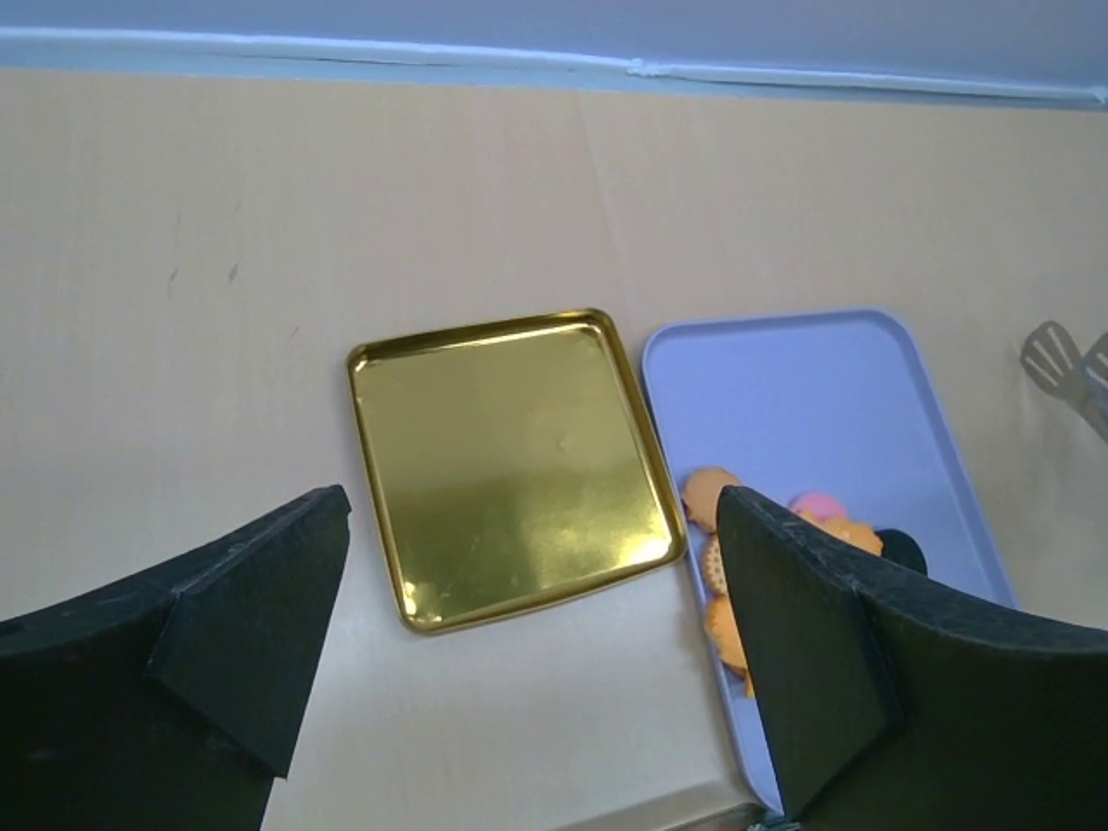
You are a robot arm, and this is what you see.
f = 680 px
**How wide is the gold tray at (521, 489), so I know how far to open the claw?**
around 6.9 inches

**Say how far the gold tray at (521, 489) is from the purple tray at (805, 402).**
around 8.4 inches

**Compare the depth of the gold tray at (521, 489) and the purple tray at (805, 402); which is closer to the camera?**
the gold tray

